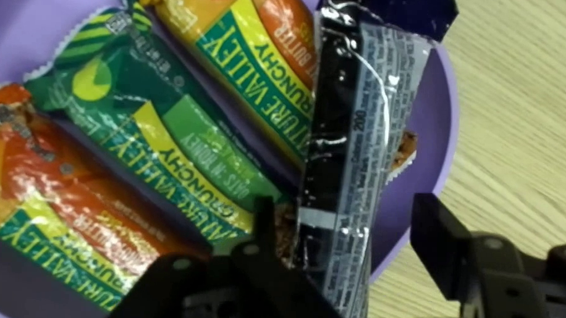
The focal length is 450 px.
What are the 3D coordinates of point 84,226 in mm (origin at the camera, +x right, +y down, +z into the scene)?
(-67, 23, 150)

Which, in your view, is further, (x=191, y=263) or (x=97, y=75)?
(x=97, y=75)

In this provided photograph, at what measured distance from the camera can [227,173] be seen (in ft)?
0.532

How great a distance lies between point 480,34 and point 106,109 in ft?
0.564

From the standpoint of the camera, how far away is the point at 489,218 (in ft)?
0.831

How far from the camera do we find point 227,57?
155 mm

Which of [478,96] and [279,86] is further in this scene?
[478,96]

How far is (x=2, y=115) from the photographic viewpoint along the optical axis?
14.3cm

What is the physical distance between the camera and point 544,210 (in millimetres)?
263

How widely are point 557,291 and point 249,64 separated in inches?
4.40

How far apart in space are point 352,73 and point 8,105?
0.111 m

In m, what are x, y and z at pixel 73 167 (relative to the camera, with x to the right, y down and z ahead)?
(-0.071, 0.003, 0.149)

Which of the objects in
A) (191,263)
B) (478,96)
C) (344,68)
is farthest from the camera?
(478,96)

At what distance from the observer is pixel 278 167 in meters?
0.176

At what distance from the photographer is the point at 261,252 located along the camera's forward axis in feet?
0.401

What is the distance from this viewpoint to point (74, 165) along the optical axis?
0.150 metres

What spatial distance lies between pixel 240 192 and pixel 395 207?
7.6 centimetres
